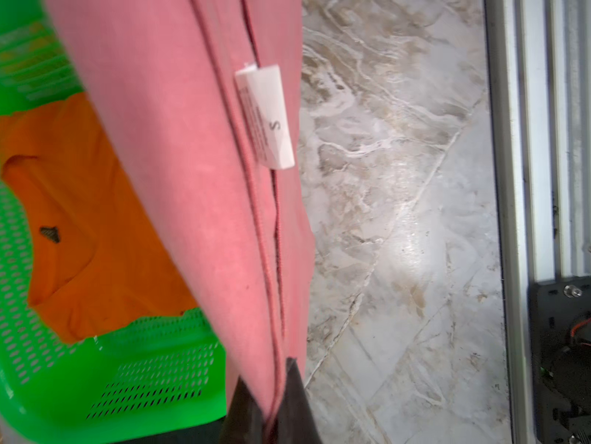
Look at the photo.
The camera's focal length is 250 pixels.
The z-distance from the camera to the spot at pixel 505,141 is twelve inches.
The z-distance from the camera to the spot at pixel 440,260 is twelve inches.
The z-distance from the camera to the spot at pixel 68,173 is ten inches.
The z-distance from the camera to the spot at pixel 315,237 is twelve inches.
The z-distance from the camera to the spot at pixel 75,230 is ten inches.
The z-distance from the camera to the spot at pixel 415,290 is twelve inches.
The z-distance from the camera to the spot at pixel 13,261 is nine inches.
